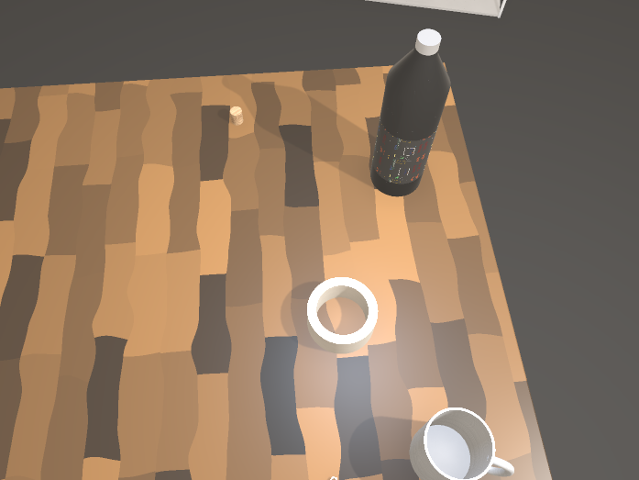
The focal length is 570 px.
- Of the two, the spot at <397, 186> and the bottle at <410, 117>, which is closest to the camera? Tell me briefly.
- The bottle at <410, 117>, I think.
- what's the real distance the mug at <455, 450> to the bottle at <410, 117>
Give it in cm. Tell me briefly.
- About 45.9 cm, straight-line.
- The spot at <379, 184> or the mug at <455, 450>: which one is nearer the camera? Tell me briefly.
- I'd say the mug at <455, 450>.
